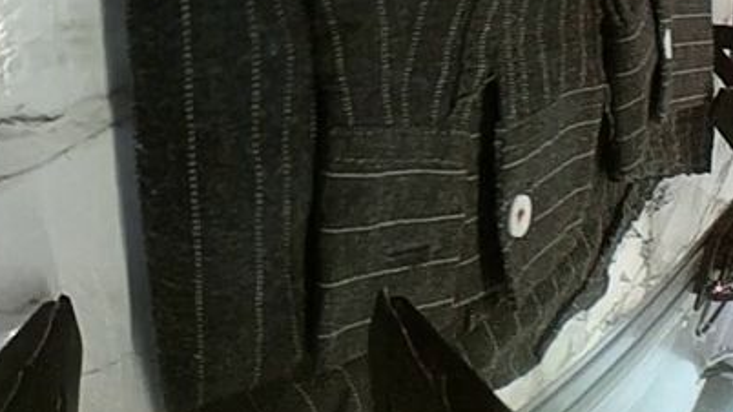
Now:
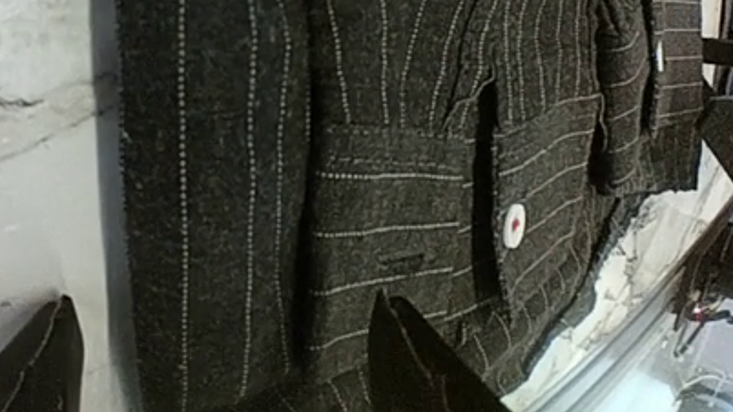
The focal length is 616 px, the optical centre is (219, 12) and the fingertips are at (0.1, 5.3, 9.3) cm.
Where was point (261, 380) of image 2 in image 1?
[274, 367]
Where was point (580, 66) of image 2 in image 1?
[585, 58]
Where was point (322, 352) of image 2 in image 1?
[331, 340]
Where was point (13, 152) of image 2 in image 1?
[38, 163]
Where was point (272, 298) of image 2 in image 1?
[282, 290]
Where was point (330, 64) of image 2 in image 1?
[332, 71]
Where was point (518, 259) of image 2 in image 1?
[525, 248]
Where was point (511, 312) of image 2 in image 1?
[516, 299]
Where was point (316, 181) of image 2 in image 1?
[322, 180]
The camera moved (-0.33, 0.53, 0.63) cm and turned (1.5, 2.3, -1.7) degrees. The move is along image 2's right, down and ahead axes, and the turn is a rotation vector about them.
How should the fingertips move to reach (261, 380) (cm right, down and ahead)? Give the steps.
In image 1: (274, 367)
Lens distortion: noticeable, but triangulation still works here
Without the rotation = (274, 367) rotated by (-1.5, -2.3, 1.7) degrees = (239, 389)
Disparity in x = 239 - 261 = -22 px
Pixels from centre = 239 - 219 = 20 px
Depth = (focal length × move right - pixels from centre × move ahead) / disparity = (616 × (-0.33) - 20 × 0.63) / (-22) = (-203.28 - 12.6) / (-22) = -215.88 / (-22) = 9.8 cm
Right of the camera ≈ 0.8 cm
Down from the camera ≈ 6.7 cm
From the fingertips = (right, down, depth) - fingertips = (0.8, 6.7, 9.8) - (0.1, 5.3, 9.3) = (0.7, 1.4, 0.5) cm
Between the fingers? maybe
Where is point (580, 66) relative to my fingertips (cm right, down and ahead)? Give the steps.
In image 1: (585, 58)
Lens distortion: too large to triangulate
Depth by eye ≈ 15.5 cm
Right of the camera ≈ 10.3 cm
Down from the camera ≈ 1.5 cm
From the fingertips = (right, down, depth) - fingertips = (10.3, 1.5, 15.5) - (0.1, 5.3, 9.3) = (10.2, -3.8, 6.2) cm
Between the fingers? no
